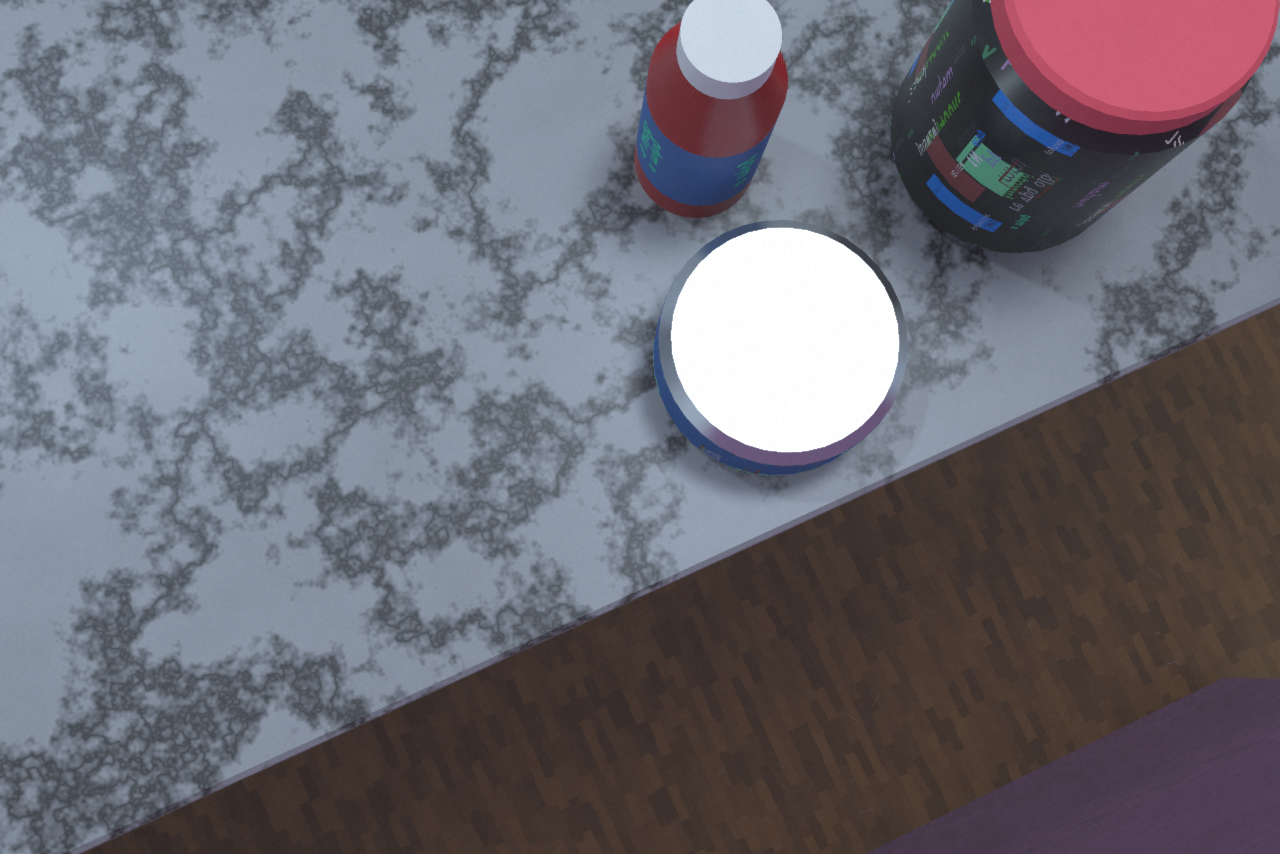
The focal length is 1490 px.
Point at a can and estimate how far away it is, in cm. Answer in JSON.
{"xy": [779, 347], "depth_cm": 50.0}
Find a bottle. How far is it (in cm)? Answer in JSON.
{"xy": [710, 106], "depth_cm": 45.2}
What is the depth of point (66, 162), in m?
0.531
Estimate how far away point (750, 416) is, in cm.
49.5
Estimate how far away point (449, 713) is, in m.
1.263
